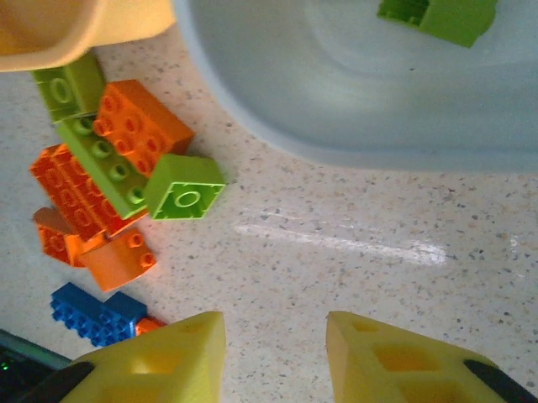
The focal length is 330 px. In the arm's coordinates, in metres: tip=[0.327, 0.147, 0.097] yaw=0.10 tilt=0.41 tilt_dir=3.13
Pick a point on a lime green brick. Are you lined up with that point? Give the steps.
Lime green brick: pixel (183, 186)
Going straight down, the gripper lands at: (342, 208)
Gap right in the picture ≈ -0.078 m
Gap up in the picture ≈ 0.010 m
Picture right, in the arm's axes = (cos(yaw), sin(yaw)) = (cos(0.10), sin(0.10)) = (0.995, 0.100)
Picture up, in the arm's axes = (-sin(yaw), cos(yaw)) = (-0.100, 0.995)
Move = gap right × picture right + gap up × picture up = -0.078 × (0.995, 0.100) + 0.010 × (-0.100, 0.995) = (-0.079, 0.002) m
New position = tip + move = (0.327, 0.147) + (-0.079, 0.002) = (0.248, 0.149) m
Length of the move = √((-0.079)² + 0.002²) = 0.079 m
Lined up (within 0.02 m)? 0.079 ≥ 0.02, so no
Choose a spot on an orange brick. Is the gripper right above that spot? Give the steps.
Orange brick: pixel (143, 130)
Going straight down, the gripper lands at: (342, 208)
Gap right in the picture ≈ -0.104 m
Gap up in the picture ≈ 0.037 m
Picture right, in the arm's axes = (cos(yaw), sin(yaw)) = (cos(0.10), sin(0.10)) = (0.995, 0.100)
Picture up, in the arm's axes = (-sin(yaw), cos(yaw)) = (-0.100, 0.995)
Move = gap right × picture right + gap up × picture up = -0.104 × (0.995, 0.100) + 0.037 × (-0.100, 0.995) = (-0.107, 0.026) m
New position = tip + move = (0.327, 0.147) + (-0.107, 0.026) = (0.220, 0.173) m
Length of the move = √((-0.107)² + 0.026²) = 0.110 m
Lined up (within 0.02 m)? 0.110 ≥ 0.02, so no
